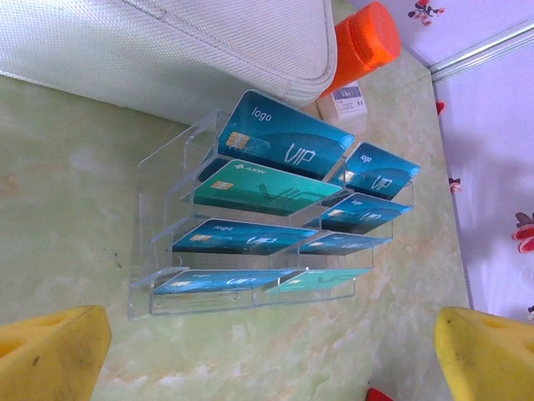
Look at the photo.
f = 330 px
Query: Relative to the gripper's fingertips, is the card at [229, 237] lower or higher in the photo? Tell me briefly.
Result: In the photo, the card at [229, 237] appears higher than the gripper's fingertips.
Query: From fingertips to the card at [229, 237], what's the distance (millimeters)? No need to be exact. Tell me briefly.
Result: 104 millimetres.
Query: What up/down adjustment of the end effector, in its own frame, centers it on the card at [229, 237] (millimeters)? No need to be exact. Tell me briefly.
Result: It's 43 millimetres down.
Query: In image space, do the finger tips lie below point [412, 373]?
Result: No.
